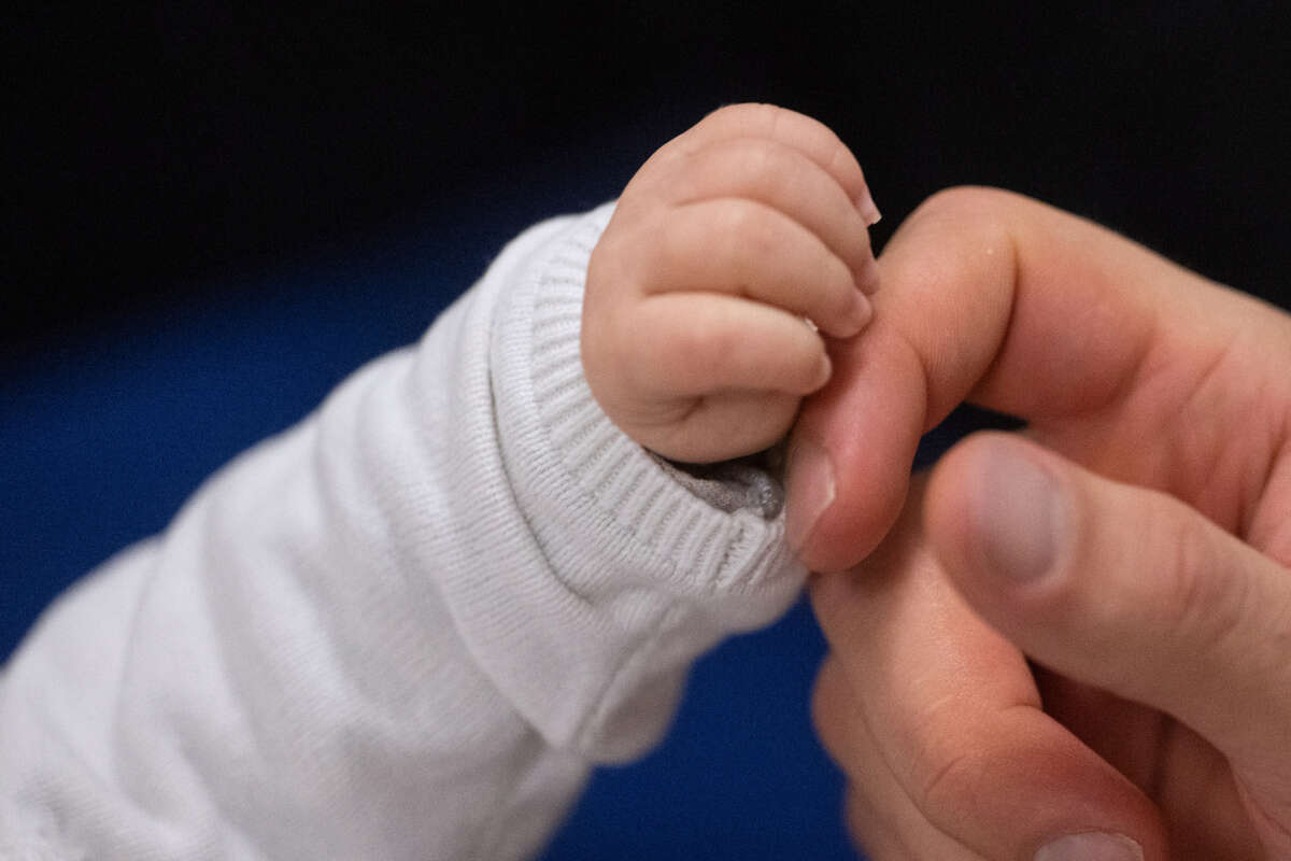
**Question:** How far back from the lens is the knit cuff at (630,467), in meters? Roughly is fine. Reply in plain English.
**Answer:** The knit cuff at (630,467) lies at roughly 0.17 m from the camera.

